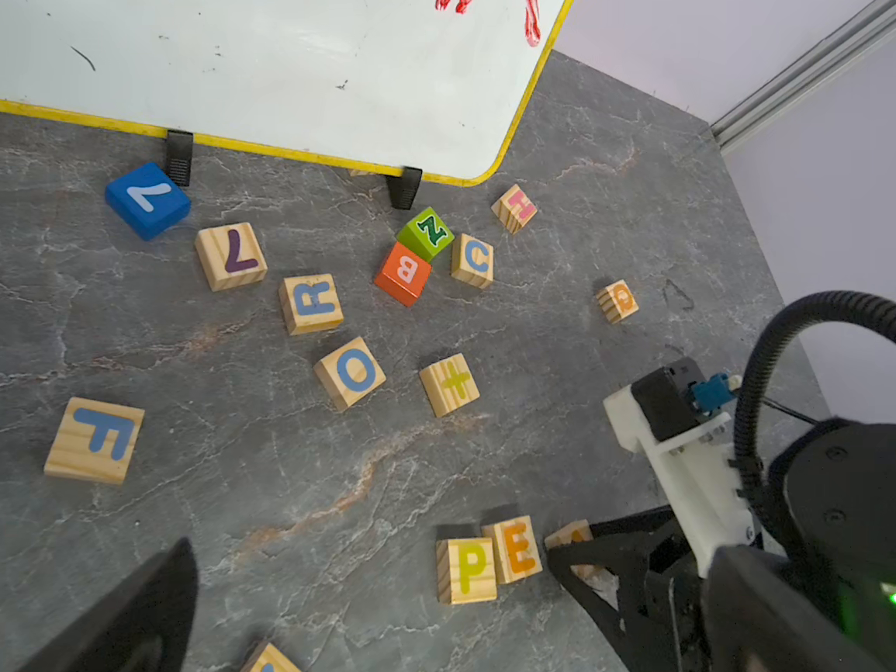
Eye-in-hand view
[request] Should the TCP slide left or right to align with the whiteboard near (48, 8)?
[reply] Left.
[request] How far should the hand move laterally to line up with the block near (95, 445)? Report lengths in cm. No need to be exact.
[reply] 15 centimetres to the left.
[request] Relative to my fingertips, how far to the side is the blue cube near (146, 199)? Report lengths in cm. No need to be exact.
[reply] 16 centimetres to the left.
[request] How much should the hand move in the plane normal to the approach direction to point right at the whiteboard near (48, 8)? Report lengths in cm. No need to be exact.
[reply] 18 centimetres to the left / 9 centimetres up.
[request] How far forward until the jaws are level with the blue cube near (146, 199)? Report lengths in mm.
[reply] 211 millimetres.
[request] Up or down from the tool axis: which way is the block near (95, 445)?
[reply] Down.
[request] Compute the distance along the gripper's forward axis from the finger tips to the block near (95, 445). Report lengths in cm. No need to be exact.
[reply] 11 centimetres.
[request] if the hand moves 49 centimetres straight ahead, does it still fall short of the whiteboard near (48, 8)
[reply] No.
